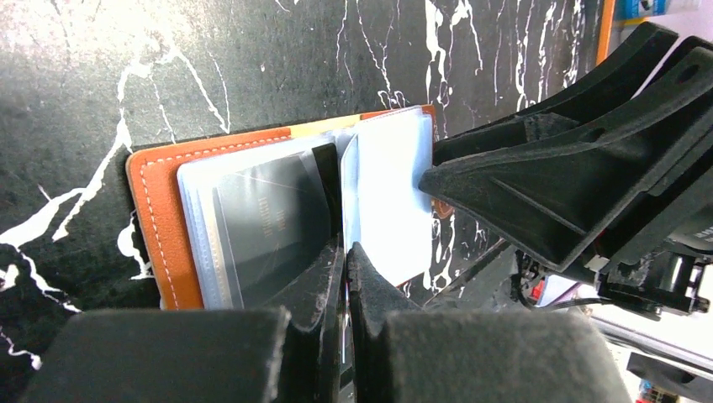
What's the range from the camera to the spot at (433,281)? Answer in a sentence.
=> Looking through the camera, the spot at (433,281) is about 10.4 inches away.
In this image, which is closer: the spot at (127,365) or the spot at (203,220)? Answer in a sentence.
=> Between the spot at (127,365) and the spot at (203,220), the lens is nearest to the spot at (127,365).
Can you tell how far the spot at (690,370) is from the camera? Answer in a sentence.
=> The spot at (690,370) has a depth from the camera of 24.1 inches.
is the camera less than 3.6 inches away from the spot at (448,180)
=> No.
I'd like the distance from the camera to the spot at (76,38). Answer in a sentence.
=> In camera coordinates, the spot at (76,38) has a depth of 3.6 inches.
What is the distance between the camera and the spot at (274,191)? Answer in a sentence.
=> From where the picture was taken, the spot at (274,191) is about 5.3 inches away.
